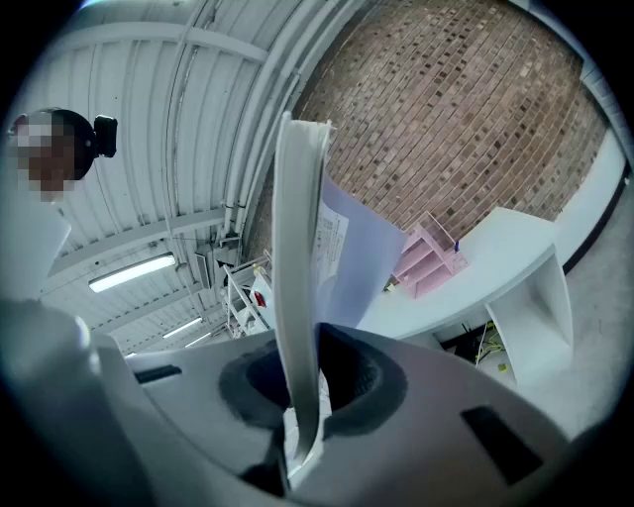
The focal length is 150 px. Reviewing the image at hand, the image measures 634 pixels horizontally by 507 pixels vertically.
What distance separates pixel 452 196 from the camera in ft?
2.252

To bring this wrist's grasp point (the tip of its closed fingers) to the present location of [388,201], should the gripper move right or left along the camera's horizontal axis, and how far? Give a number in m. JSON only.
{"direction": "right", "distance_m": 0.507}

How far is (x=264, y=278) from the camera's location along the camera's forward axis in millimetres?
1131

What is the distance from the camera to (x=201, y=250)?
6.618ft

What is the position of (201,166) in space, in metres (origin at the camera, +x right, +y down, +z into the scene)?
(-1.306, -0.954, 1.319)

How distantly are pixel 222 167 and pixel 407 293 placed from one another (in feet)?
7.263

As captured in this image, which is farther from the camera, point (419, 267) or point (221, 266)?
point (221, 266)

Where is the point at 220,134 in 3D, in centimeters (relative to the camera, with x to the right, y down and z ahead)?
(-101.8, -123.6, 118.1)

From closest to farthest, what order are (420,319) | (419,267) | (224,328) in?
1. (420,319)
2. (419,267)
3. (224,328)

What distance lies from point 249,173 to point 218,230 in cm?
106.6

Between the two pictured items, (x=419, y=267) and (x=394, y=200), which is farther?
(x=394, y=200)

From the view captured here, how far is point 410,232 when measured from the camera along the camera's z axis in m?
0.916

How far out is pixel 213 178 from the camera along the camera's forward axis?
5.005 feet

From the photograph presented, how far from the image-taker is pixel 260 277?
3.744ft

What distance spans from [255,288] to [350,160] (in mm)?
1305

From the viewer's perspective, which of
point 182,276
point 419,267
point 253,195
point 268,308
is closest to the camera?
point 419,267

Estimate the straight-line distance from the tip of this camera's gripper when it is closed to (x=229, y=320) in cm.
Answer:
345.7

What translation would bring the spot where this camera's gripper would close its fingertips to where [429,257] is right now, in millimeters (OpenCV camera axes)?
(588, -15, 555)

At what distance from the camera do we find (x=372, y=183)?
974 millimetres

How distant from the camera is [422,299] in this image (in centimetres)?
62.4

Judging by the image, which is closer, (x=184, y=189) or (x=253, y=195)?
(x=184, y=189)

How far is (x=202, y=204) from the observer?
166.5 cm

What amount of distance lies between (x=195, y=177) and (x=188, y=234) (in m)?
0.926

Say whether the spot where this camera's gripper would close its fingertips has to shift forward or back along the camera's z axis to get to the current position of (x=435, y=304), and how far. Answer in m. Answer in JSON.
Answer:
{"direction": "forward", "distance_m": 0.408}

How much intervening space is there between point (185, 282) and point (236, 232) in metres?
1.818

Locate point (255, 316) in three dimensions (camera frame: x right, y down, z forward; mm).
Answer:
(-620, 668, 1379)

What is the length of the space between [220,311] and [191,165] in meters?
4.253
